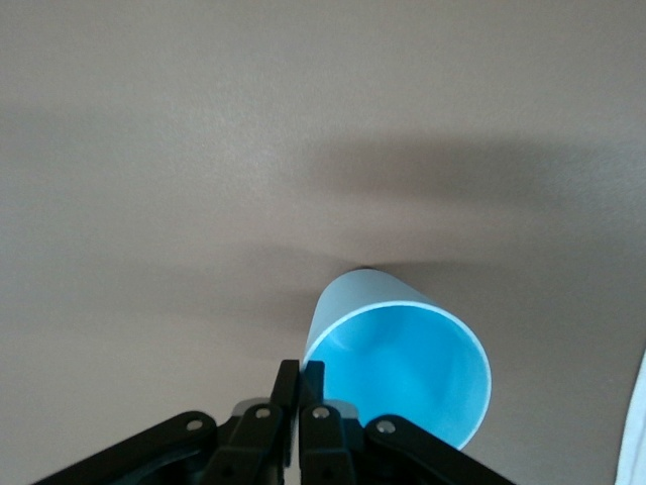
The range from the camera to the cup near (404,363) is 8.6 inches.
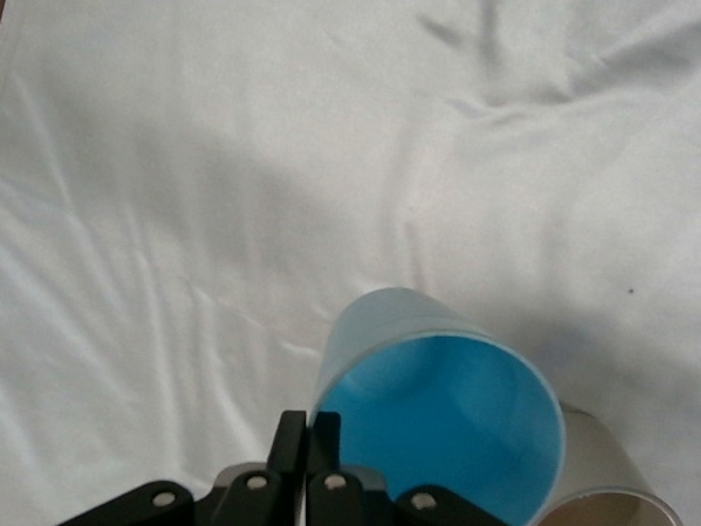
The range from the camera to the white mug near (613,506) is 14.7 inches.
